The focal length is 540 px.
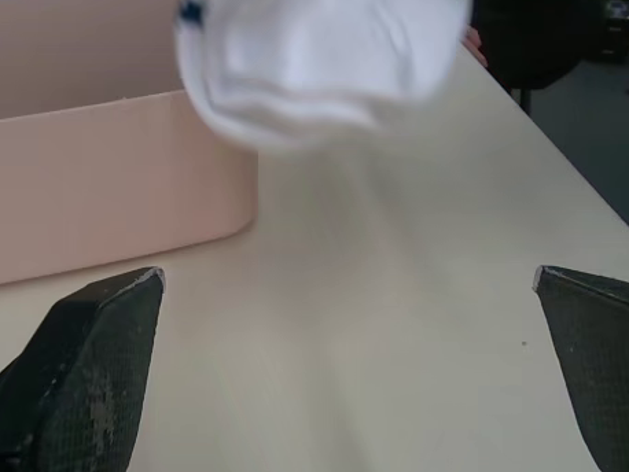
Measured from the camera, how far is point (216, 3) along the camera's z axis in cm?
19.5

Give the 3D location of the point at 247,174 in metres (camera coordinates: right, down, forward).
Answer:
(-0.035, -0.032, 0.280)

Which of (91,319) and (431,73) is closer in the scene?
(91,319)

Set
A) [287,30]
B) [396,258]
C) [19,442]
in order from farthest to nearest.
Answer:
1. [396,258]
2. [287,30]
3. [19,442]

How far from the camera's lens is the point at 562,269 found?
0.097 meters

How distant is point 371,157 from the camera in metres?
0.367

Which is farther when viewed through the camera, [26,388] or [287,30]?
[287,30]

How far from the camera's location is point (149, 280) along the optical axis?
0.093 meters

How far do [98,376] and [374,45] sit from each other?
0.161 m

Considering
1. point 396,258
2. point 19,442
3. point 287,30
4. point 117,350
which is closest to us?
point 19,442

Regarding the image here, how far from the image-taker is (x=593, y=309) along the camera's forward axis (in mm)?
83

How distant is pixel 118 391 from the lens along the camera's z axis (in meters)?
0.075

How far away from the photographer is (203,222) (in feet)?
0.937

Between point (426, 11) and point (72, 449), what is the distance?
188 millimetres

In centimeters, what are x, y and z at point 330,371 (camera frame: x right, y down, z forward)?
(0.7, 6.1, 24.6)

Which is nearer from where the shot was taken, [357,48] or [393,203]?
[357,48]

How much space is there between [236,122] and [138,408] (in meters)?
0.145

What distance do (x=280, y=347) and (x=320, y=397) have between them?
0.109 ft

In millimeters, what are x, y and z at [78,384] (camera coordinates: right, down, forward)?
(-28, 18, 63)

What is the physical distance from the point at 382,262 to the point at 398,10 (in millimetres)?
137

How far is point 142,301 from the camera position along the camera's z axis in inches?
3.43

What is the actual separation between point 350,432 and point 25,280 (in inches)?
7.89

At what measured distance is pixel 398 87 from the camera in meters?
0.194
